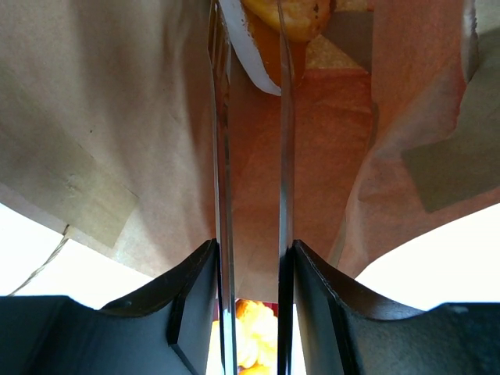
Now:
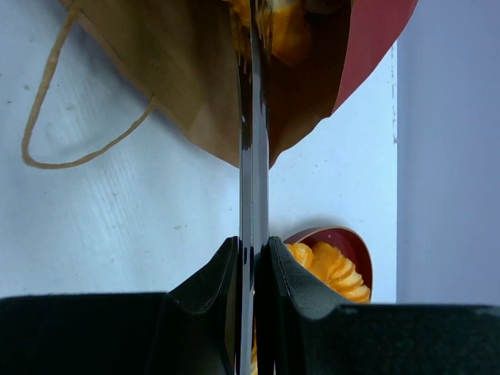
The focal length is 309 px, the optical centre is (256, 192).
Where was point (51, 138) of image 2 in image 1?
out of view
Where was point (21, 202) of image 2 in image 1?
out of view
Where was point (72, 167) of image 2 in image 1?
out of view
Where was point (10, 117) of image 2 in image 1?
out of view
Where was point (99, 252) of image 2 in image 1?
out of view
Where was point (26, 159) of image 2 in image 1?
out of view
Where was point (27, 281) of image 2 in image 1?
out of view
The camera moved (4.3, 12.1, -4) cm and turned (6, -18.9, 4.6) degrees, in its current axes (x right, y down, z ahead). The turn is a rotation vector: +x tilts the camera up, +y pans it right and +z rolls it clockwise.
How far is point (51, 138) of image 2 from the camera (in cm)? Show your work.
Match in image 1: out of view, so can't triangulate
Depth by eye ≈ 23.3 cm
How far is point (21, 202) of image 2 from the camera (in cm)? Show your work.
Match in image 1: out of view, so can't triangulate
Depth by eye ≈ 22.9 cm
